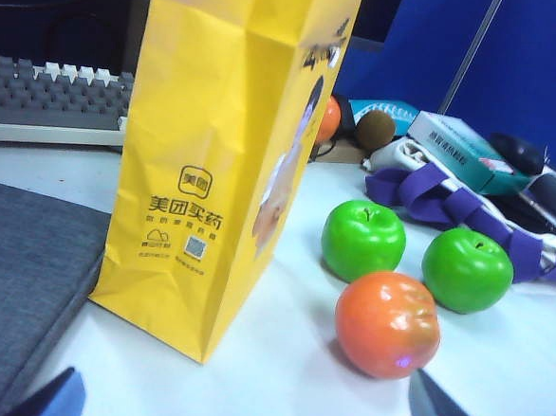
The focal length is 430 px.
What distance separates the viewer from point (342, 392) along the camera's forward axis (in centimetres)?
30.9

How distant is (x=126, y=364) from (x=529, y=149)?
57.6cm

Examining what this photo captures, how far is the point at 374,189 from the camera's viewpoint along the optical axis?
0.591m

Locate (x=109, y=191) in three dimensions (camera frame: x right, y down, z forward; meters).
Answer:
(-0.168, -0.016, 0.434)

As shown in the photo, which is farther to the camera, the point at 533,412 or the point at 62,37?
the point at 62,37

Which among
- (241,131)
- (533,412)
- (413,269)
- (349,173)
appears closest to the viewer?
(241,131)

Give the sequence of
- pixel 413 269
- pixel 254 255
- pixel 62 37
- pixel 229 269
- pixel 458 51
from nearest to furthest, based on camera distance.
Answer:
pixel 229 269 → pixel 254 255 → pixel 413 269 → pixel 62 37 → pixel 458 51

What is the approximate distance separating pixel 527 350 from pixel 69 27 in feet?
2.108

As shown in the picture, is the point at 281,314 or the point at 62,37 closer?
the point at 281,314

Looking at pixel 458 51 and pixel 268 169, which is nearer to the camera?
pixel 268 169

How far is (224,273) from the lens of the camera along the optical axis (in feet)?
0.882

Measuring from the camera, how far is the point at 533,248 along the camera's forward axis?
497mm

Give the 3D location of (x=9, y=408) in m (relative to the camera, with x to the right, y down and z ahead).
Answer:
(-0.136, 0.102, 0.222)

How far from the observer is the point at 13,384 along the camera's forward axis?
0.228 metres

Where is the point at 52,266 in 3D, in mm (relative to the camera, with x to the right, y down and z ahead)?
(-154, 40, 300)

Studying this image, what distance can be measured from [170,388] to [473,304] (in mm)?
285

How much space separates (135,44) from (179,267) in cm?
40.3

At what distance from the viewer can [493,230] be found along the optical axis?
521mm

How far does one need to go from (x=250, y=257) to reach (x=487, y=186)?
394 millimetres

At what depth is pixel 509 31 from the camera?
2.742 ft

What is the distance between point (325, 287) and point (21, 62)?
42.9cm

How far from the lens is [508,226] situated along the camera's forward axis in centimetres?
52.5

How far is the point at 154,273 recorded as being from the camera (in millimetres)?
284
